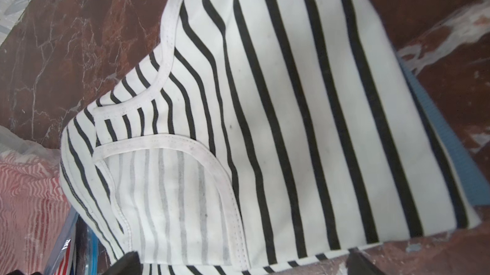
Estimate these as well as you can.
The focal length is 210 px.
Query: Sideways adjustment for the blue garment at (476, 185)? Use centimeters.
Result: 11.8 centimetres to the right
Query: vertical gripper-frame offset to the blue garment? Use centimeters.
Result: 2.3 centimetres up
Query: How far must the jaws travel forward to reach the level of the blue garment? Use centimeters.
Result: ~2.4 centimetres
